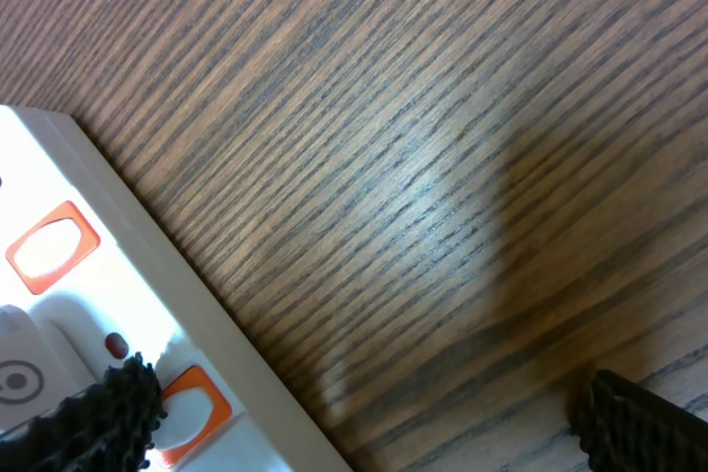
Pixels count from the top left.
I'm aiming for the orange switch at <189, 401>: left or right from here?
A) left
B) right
A

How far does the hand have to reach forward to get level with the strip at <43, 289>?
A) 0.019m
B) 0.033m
A

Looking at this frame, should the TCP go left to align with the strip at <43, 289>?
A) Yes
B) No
A

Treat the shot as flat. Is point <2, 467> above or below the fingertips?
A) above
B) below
B

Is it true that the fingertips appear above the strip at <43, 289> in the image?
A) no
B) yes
A

